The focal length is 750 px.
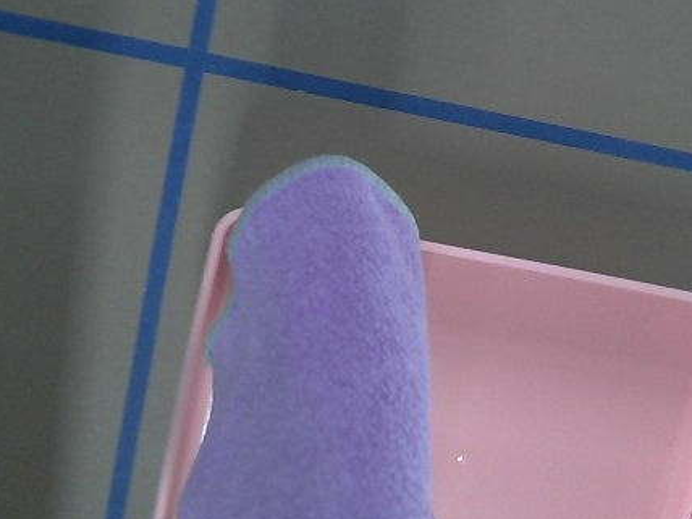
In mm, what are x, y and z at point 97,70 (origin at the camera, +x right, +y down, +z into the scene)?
(-128, -98, 384)

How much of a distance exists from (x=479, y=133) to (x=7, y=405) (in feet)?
0.971

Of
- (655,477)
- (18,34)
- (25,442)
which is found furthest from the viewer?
(655,477)

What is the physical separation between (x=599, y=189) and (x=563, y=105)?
5.2 centimetres

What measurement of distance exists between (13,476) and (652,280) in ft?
1.234

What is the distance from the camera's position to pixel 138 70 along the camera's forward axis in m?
0.387

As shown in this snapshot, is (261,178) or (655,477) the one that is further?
(655,477)

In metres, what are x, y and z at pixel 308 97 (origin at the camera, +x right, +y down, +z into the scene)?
(-0.020, -0.086, 0.400)

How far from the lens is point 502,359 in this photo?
1.406ft

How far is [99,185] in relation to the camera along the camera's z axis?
391 millimetres

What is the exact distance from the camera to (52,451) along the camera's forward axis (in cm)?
40.4

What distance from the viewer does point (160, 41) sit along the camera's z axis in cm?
38.7

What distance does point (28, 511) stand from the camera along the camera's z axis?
1.333 feet

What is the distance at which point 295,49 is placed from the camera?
15.60 inches

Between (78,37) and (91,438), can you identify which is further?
(91,438)

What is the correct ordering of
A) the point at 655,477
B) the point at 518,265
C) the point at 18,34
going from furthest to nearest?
the point at 655,477, the point at 18,34, the point at 518,265

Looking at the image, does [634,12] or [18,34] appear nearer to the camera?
[18,34]

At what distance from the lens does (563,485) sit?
44.2cm

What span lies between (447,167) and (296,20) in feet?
0.370

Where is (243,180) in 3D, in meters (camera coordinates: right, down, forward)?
(-0.055, -0.043, 0.401)

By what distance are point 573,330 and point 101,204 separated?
0.891 feet

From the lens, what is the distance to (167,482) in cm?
30.8
